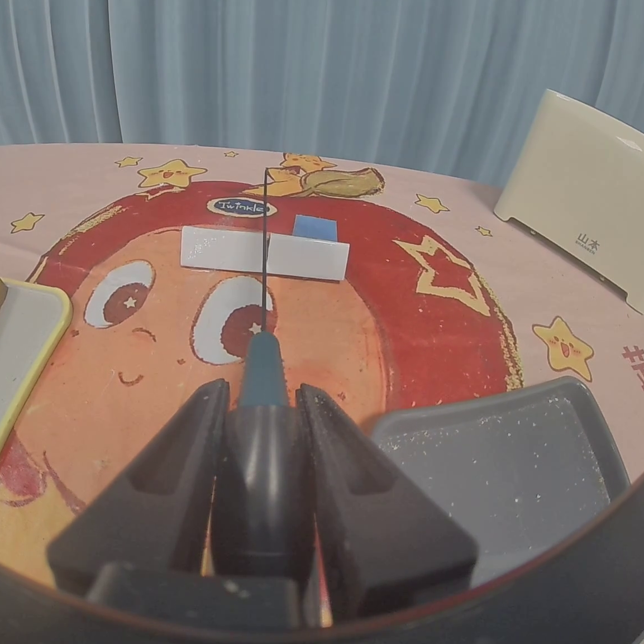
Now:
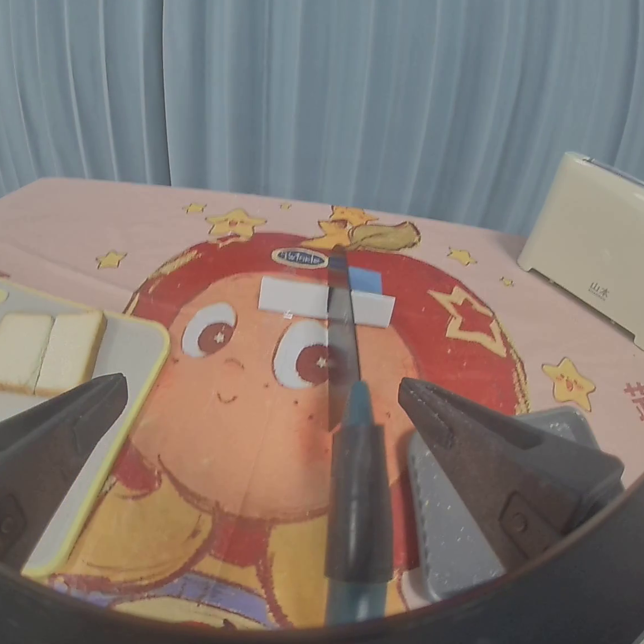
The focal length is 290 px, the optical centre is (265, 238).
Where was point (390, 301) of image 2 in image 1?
[344, 247]
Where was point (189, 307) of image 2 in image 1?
[100, 268]
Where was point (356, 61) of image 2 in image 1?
[317, 7]
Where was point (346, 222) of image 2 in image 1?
[299, 169]
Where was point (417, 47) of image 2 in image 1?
out of view
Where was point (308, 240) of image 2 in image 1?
[252, 188]
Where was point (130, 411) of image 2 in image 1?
[16, 396]
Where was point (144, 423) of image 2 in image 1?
[31, 412]
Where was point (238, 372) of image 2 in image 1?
[147, 344]
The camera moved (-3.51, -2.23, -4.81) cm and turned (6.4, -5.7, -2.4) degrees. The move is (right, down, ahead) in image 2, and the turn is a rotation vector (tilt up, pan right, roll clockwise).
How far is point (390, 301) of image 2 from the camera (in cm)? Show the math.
In image 1: (344, 247)
Lens distortion: too large to triangulate
Depth: about 23.1 cm
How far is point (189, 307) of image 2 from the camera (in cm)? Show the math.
In image 1: (100, 268)
Lens distortion: too large to triangulate
Depth: about 25.5 cm
